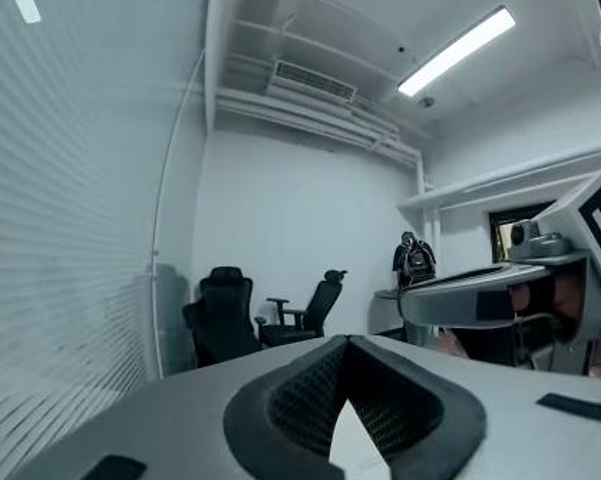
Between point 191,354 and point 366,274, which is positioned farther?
point 366,274

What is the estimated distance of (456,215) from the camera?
2.414 m

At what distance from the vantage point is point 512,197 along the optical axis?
1.743 m

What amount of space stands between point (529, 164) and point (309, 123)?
227.3cm

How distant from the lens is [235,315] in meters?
1.444

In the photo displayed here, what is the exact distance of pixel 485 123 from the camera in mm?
1794

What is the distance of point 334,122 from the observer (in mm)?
2073

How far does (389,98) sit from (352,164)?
952mm

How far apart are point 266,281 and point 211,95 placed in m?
1.790

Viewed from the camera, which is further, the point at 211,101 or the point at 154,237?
the point at 211,101

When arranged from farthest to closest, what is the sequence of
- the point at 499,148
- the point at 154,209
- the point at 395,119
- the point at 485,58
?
the point at 395,119 > the point at 499,148 > the point at 485,58 > the point at 154,209

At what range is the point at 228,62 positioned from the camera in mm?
1693

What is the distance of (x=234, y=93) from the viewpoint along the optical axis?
1722 mm

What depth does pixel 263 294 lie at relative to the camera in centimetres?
223.3

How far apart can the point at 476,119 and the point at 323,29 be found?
2124 millimetres

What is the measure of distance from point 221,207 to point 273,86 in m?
1.245

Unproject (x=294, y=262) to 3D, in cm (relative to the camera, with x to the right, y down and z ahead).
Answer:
(-6.5, 25.0, 235.9)

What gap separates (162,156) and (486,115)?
10.489ft

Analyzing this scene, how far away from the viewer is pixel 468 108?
77.25 inches

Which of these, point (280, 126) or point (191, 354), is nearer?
point (191, 354)

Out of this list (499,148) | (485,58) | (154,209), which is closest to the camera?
(154,209)

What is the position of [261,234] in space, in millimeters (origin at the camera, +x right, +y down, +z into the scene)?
(-402, -58, 2256)

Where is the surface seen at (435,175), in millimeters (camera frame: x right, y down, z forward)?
(1859, -911, 2542)
